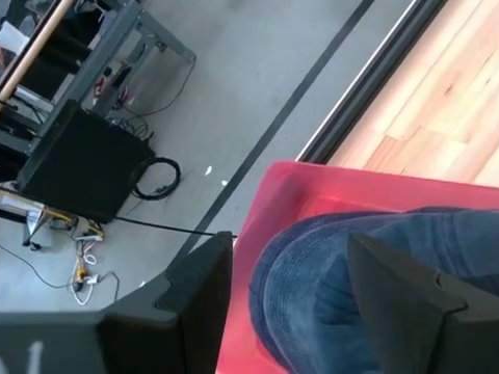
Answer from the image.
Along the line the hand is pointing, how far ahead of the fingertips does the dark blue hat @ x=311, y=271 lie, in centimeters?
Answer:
10 centimeters
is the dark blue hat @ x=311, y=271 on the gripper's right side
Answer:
Yes
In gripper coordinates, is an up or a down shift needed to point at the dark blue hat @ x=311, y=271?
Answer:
Down
